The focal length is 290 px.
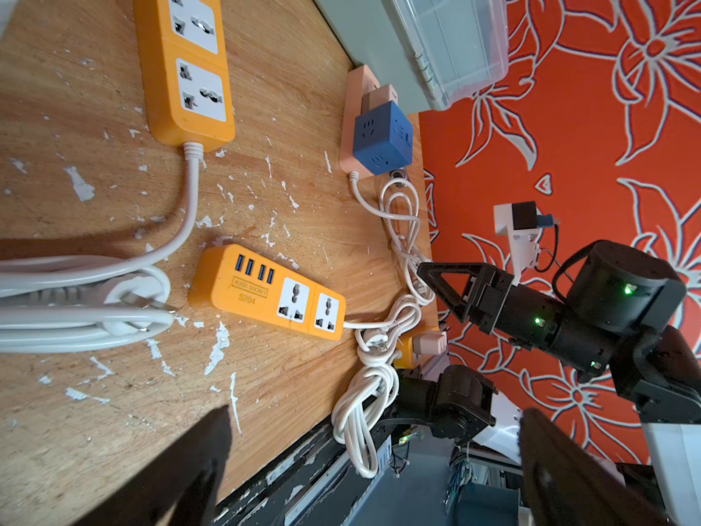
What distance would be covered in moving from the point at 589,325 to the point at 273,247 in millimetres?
321

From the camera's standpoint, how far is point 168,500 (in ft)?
0.250

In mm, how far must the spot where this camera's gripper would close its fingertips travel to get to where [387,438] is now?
423

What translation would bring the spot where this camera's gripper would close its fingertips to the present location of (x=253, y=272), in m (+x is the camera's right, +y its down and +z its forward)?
(-0.086, -0.041, 0.154)

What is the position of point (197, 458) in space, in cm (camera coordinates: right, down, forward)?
(-4.1, 5.0, 8.5)

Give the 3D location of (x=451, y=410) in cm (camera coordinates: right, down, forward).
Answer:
(14.3, 19.3, 40.6)

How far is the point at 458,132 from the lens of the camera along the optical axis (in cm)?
69.7

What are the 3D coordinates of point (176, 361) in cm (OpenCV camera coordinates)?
(-12.6, 6.7, 22.8)

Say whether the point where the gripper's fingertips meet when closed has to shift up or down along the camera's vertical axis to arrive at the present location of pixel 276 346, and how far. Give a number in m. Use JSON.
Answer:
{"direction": "down", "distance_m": 0.030}

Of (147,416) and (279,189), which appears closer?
(147,416)

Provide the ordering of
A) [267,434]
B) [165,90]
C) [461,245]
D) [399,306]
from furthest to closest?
[461,245] → [399,306] → [267,434] → [165,90]

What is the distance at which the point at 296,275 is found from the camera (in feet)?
0.949

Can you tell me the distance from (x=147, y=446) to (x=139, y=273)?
112mm

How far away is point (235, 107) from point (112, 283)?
183 millimetres

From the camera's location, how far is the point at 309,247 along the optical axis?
1.153ft

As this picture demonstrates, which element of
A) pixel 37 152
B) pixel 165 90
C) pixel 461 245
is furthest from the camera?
pixel 461 245

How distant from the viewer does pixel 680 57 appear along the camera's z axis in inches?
18.31

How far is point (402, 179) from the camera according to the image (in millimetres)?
478

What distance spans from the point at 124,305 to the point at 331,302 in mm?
190

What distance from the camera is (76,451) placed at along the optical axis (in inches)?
7.17

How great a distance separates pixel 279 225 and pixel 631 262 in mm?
338

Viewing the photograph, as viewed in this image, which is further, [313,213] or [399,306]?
[399,306]

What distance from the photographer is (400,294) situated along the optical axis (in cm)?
54.0

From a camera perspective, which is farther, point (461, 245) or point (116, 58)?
point (461, 245)

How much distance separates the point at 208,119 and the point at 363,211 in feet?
0.860

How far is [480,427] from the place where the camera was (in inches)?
15.54

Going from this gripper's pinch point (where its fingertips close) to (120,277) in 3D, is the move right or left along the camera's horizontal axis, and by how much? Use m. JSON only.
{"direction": "left", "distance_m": 0.138}
